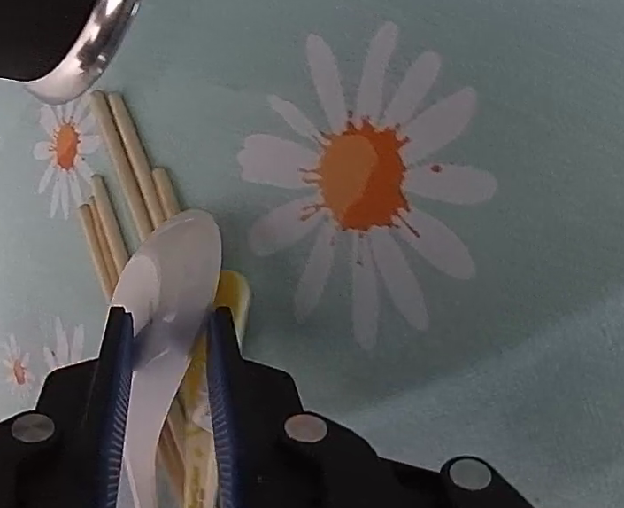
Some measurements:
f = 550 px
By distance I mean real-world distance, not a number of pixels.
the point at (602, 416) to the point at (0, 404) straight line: 27.7 cm
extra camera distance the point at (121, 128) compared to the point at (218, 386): 6.6 cm
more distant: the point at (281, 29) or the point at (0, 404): The point at (0, 404)
